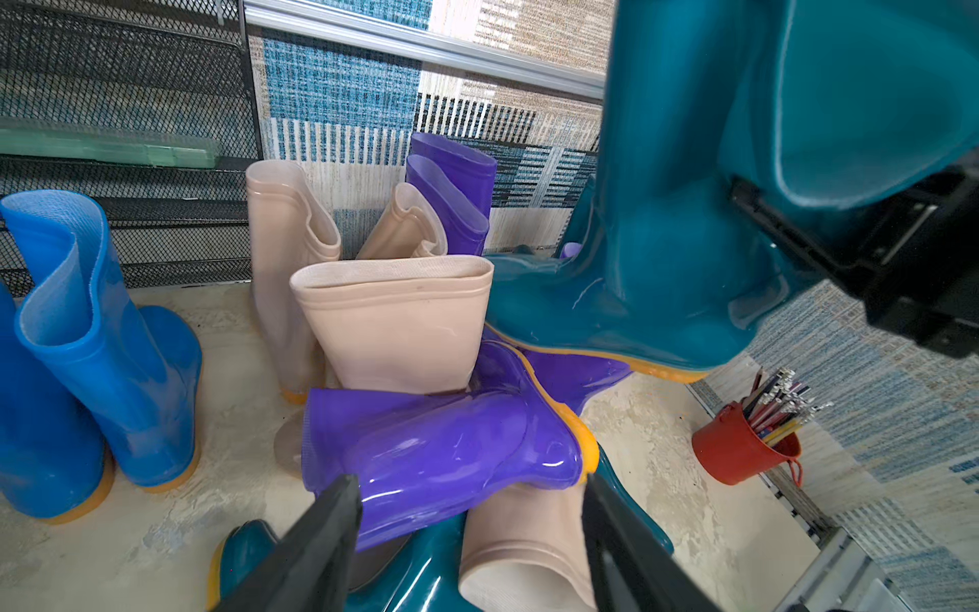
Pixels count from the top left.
<question>Suppose the bright blue rubber boot at [124, 355] stays put and the beige boot at [395, 315] is blown away from it. Would the beige boot at [395, 315] drift to the right in the photo?</question>
<answer>yes</answer>
<question>If the beige boot at [395, 315] were turned to face away from the bright blue rubber boot at [124, 355], which way would it face in the image, left or right?</question>
<answer>right</answer>
<question>If this image were a map with north pointing up, which of the bright blue rubber boot at [124, 355] or the purple boot at [433, 451] would lie further north?</question>
<answer>the bright blue rubber boot</answer>
